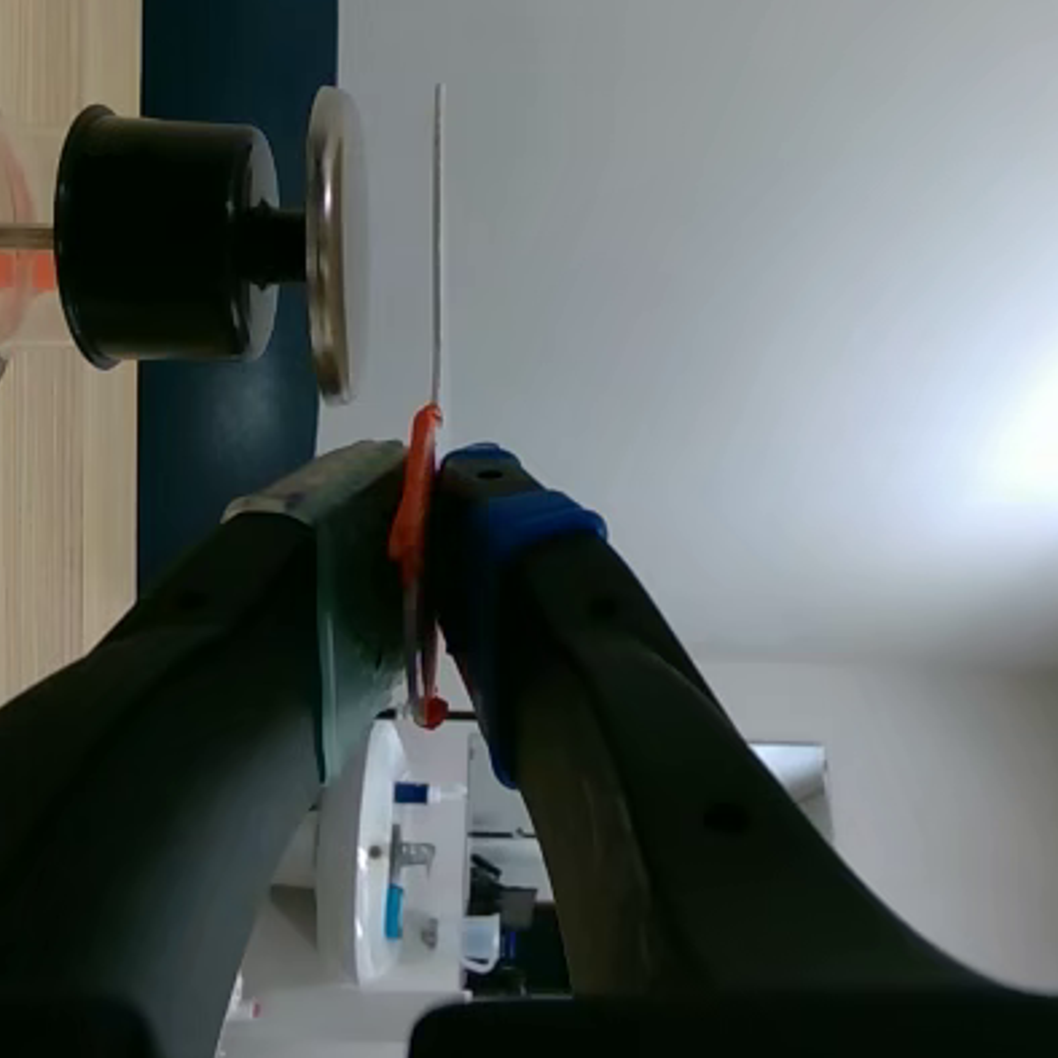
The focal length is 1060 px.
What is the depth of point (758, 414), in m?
1.64
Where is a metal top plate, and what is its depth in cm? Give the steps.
Position in the image: (328, 248)
Endpoints: (335, 87), (335, 401)
Size in the image = 401 - 87 = 314 px
Physical size ~ 4.5 cm
Distance = focal length * physical size / size in the image = 1060 * 4.5 / 314 = 15.2 cm
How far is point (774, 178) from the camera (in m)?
1.21
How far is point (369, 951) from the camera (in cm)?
219.0
